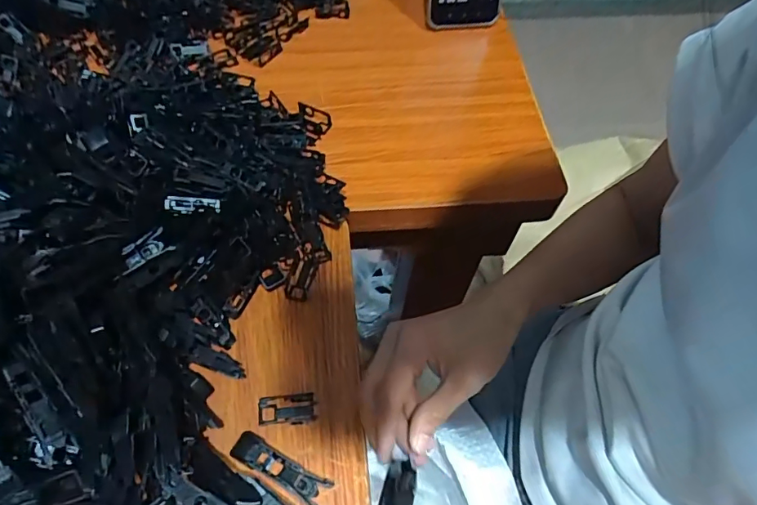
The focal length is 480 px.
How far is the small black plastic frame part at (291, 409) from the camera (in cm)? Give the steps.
Endpoints: (257, 411), (317, 407)
Real size ≈ 4.2 cm
Size in pixels = √((317 - 257)² + (411 - 407)²) = 60 px
Distance from the camera = focal length · real size / size in pixels = 480 · 4.2 / 60 = 33.6 cm
